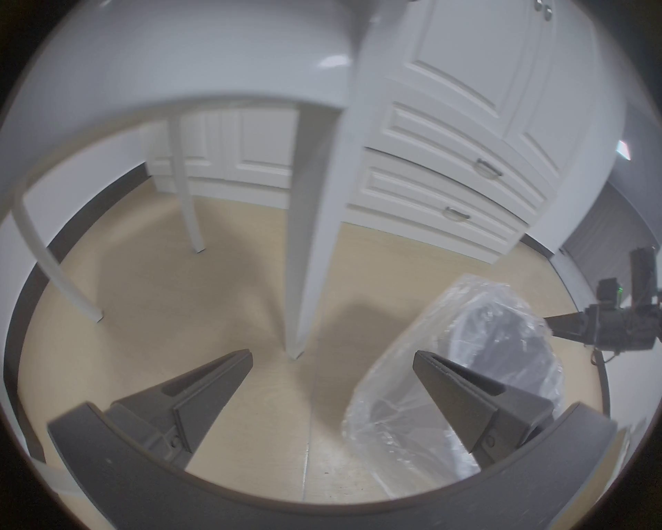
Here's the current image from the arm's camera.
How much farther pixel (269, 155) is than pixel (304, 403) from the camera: 20.4 centimeters.
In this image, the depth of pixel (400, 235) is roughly 64.6 centimeters.
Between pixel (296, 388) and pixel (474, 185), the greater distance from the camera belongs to pixel (474, 185).
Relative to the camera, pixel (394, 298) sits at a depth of 44.8 centimeters.
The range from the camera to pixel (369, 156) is 44.1 centimeters.
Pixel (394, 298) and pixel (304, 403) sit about 32.3 centimeters from each other.
